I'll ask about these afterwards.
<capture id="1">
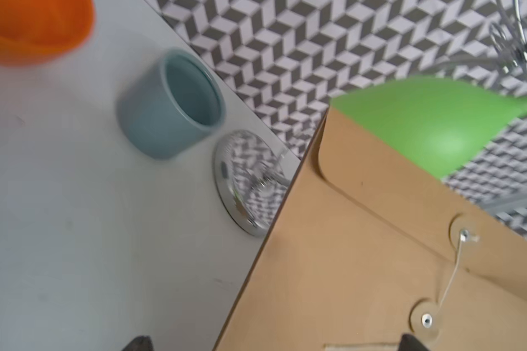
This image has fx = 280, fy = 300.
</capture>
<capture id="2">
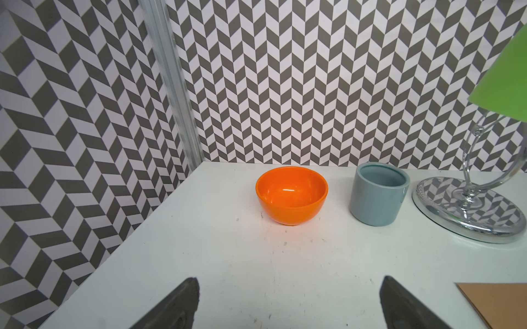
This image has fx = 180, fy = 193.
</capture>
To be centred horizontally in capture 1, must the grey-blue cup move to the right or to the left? right
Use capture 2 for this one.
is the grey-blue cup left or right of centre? right
